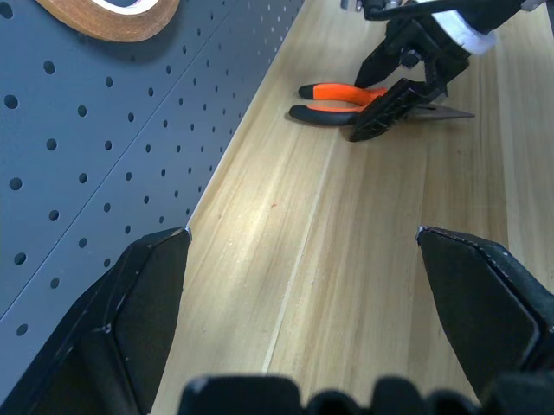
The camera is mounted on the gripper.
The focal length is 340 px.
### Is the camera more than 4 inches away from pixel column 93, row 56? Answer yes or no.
Yes.

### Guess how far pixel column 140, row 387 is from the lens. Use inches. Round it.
Around 3 inches.

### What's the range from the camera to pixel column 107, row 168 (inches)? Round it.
Around 8 inches.

